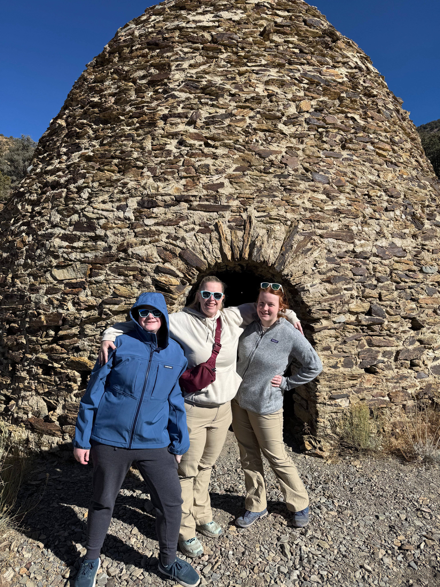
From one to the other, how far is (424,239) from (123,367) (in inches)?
164

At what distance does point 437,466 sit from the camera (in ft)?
11.6

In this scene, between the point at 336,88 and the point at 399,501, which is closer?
the point at 399,501

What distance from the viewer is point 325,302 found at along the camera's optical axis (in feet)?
12.5

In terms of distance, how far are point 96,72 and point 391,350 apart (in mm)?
5285

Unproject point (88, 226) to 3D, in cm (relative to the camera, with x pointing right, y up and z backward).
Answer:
(-147, 75, -377)

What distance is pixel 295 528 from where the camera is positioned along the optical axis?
2.73 meters

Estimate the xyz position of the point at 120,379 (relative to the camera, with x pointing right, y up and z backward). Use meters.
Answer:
(-0.59, -0.51, -2.01)

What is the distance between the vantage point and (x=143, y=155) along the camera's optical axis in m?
3.86

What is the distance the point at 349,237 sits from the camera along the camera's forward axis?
396 cm

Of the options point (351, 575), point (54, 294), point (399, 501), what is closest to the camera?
point (351, 575)

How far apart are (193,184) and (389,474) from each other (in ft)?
12.1

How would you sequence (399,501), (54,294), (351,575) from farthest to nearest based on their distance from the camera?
(54,294) > (399,501) > (351,575)

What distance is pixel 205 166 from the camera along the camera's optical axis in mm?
3785

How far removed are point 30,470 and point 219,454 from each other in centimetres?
192

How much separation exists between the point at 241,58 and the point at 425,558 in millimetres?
5234

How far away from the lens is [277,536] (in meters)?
2.65

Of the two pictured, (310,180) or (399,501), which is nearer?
(399,501)

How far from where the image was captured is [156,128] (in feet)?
12.8

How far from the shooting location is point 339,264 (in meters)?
3.90

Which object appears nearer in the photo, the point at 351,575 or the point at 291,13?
the point at 351,575

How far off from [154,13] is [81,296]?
13.0ft

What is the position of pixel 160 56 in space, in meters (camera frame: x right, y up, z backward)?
(-0.74, 2.93, -4.17)
